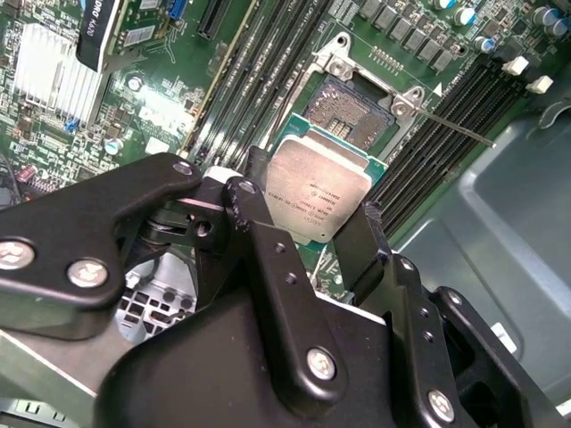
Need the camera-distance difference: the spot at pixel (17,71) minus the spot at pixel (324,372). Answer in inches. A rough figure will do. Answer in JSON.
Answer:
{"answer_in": 5}
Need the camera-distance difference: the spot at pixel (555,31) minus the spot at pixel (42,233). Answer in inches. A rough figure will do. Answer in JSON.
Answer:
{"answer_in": 5}
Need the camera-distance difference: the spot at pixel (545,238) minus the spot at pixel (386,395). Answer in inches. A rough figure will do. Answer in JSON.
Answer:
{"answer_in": 4}
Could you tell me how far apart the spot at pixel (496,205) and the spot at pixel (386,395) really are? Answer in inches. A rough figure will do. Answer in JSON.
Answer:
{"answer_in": 7}
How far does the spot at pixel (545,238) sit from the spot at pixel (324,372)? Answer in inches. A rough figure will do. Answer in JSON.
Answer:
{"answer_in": 7}
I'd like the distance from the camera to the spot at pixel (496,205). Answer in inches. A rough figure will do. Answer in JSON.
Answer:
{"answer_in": 8}
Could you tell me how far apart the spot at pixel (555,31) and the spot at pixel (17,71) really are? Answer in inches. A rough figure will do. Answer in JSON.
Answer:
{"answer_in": 12}
